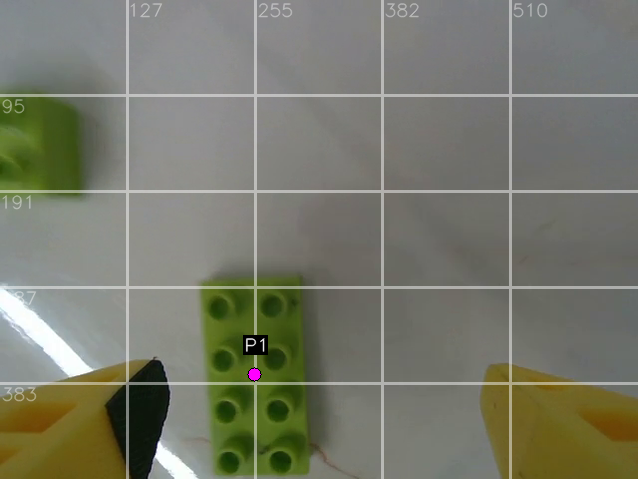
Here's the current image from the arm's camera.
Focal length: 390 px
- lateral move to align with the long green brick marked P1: 2 cm left
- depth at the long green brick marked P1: 12 cm
